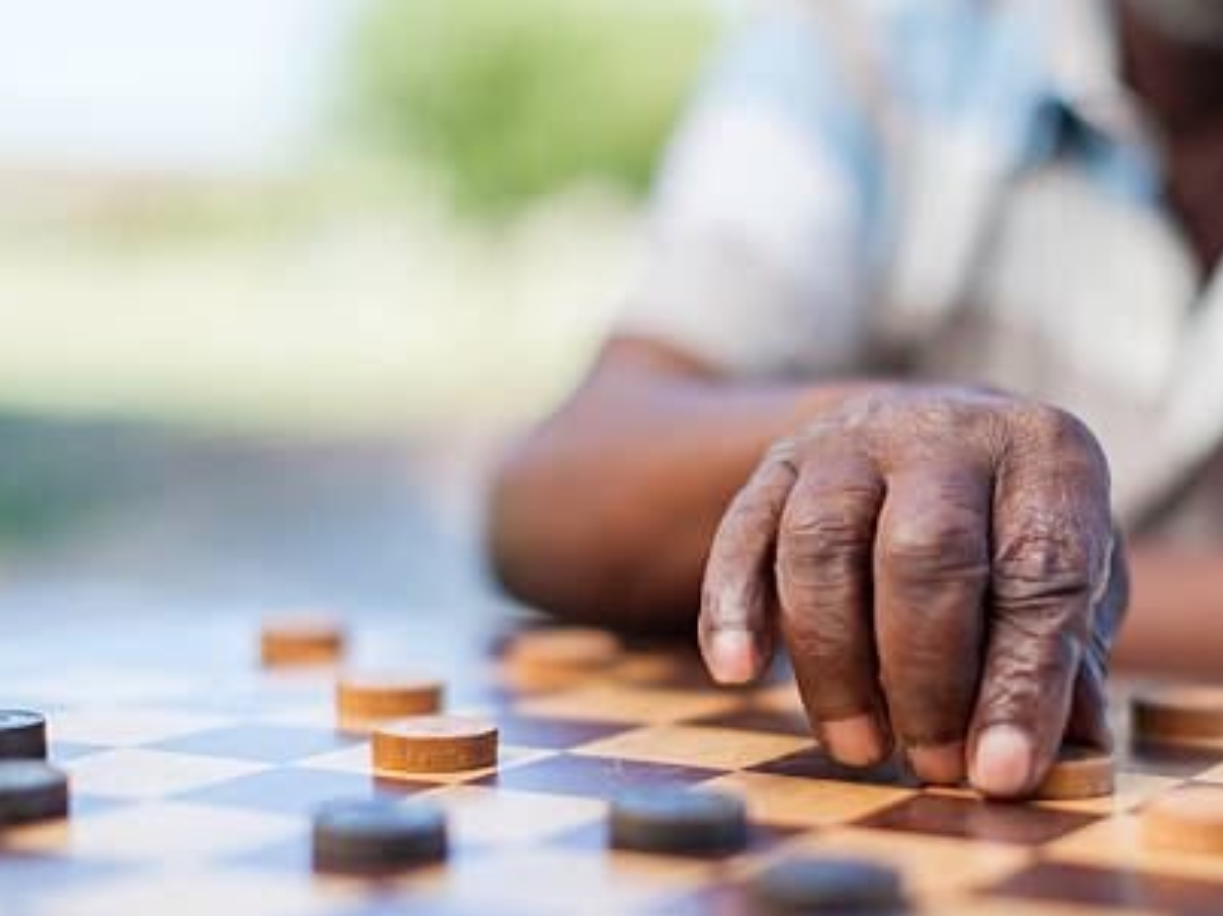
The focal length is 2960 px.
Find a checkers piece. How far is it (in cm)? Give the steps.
Pixel: (826, 887)
Edge pixels: (751, 890), (899, 887)
Span in pixels = √((899 - 751)² + (890 - 887)²) = 148 px
Actual span ≈ 3.0 cm
Distance from the camera = focal length · actual span / span in pixels = 2960 · 3.0 / 148 = 60.0 cm
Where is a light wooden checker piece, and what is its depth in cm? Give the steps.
Pixel: (435, 744)
Edge pixels: (374, 747), (499, 744)
Span in pixels = √((499 - 374)² + (747 - 744)²) = 125 px
Actual span ≈ 3.0 cm
Distance from the camera = focal length · actual span / span in pixels = 2960 · 3.0 / 125 = 71.0 cm
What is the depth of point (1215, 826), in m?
0.65
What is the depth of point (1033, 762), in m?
0.69
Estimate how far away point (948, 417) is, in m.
0.75
